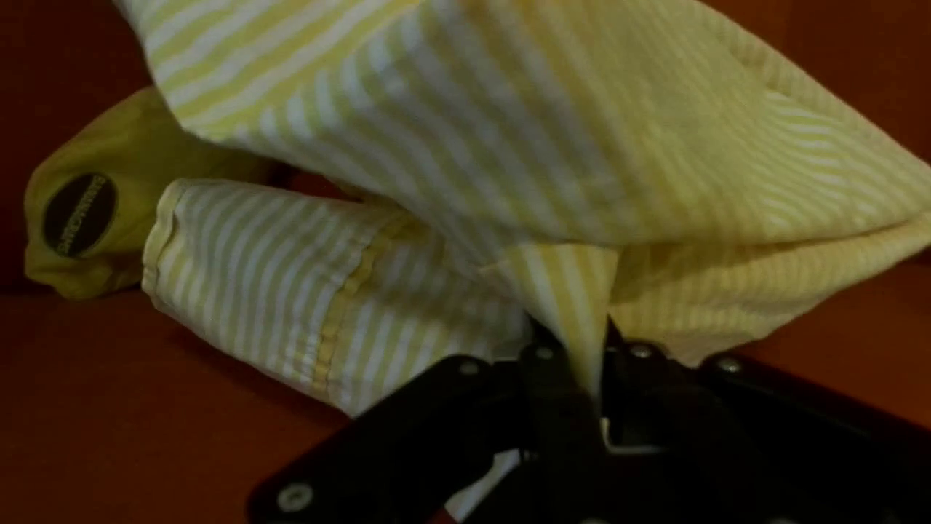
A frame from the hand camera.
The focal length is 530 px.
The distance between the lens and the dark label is 30.4 centimetres.
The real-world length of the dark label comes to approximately 4.8 centimetres.
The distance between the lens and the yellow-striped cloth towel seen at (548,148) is 12.7 centimetres.
